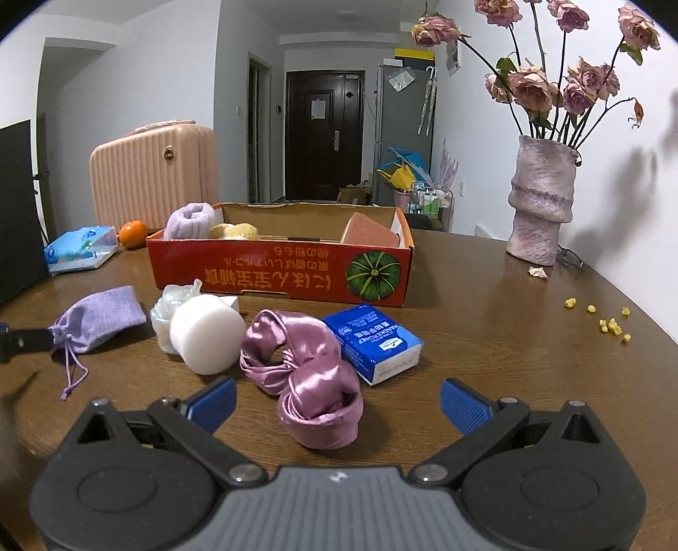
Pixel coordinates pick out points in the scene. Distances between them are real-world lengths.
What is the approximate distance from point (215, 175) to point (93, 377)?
552 mm

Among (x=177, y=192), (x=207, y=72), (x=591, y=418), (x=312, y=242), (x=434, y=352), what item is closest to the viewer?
(x=591, y=418)

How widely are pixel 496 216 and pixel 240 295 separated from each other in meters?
1.240

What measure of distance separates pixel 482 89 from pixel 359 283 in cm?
161.1

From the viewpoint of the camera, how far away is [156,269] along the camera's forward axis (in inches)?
14.20

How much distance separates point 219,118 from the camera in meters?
2.419

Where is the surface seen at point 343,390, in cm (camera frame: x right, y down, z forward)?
(0.2, 4.7, 17.1)

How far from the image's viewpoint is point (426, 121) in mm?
2562

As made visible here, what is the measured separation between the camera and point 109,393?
208 millimetres

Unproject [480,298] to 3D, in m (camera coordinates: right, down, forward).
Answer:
(0.184, -0.010, 0.384)

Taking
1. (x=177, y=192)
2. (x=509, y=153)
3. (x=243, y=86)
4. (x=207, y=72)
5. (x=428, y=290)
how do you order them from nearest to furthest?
(x=428, y=290), (x=177, y=192), (x=509, y=153), (x=207, y=72), (x=243, y=86)

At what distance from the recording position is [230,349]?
238mm

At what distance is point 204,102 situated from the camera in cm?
222.0

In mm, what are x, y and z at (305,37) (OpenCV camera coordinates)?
(-489, -3824, 3255)

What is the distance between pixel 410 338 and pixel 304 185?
16.101 ft

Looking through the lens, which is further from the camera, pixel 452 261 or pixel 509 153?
pixel 509 153

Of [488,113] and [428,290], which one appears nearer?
[428,290]

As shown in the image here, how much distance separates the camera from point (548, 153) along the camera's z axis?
1.361 ft

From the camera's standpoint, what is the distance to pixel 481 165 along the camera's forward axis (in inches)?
55.05

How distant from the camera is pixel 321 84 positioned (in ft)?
12.717

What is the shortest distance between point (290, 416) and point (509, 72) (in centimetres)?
56.5

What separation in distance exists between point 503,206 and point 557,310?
0.977m

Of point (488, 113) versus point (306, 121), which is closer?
point (488, 113)
